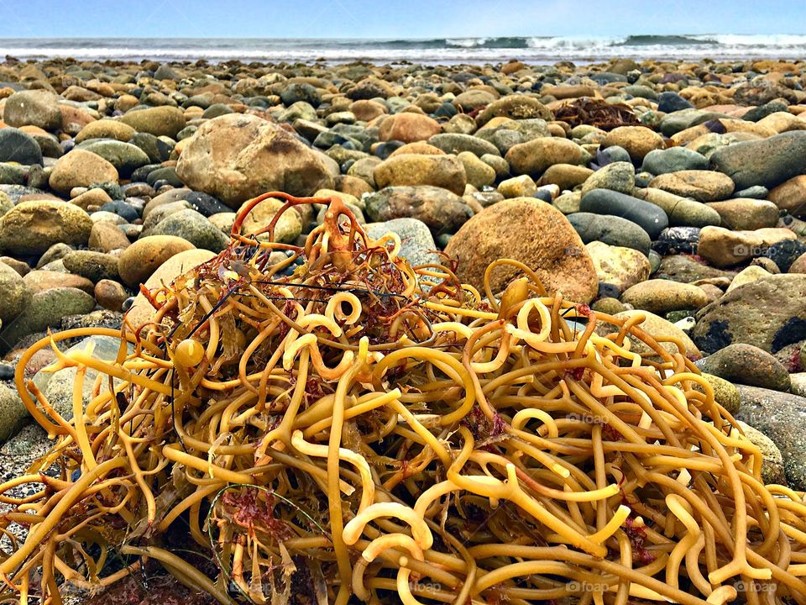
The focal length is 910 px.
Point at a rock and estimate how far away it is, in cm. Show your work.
Location: (525, 248)
Edges: (457, 233), (594, 268)
Size in pixels = sqrt((594 - 457)**2 + (268 - 233)**2) = 141 px
True size ~ 24.2 cm
Depth = focal length * true size / size in pixels = 910 * 24.2 / 141 = 156.2 cm
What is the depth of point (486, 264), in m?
1.55
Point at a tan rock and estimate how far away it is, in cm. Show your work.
Location: (250, 160)
Edges: (183, 154), (329, 169)
Size in pixels = sqrt((329 - 183)**2 + (169 - 154)**2) = 147 px
True size ~ 30.8 cm
Depth = focal length * true size / size in pixels = 910 * 30.8 / 147 = 190.7 cm
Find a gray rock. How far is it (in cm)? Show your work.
Location: (625, 209)
Edges: (583, 196), (668, 223)
Size in pixels = sqrt((668 - 583)**2 + (223 - 196)**2) = 89 px
True size ~ 18.3 cm
Depth = focal length * true size / size in pixels = 910 * 18.3 / 89 = 187.1 cm
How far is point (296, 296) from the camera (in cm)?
88.2
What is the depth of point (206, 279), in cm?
88.4
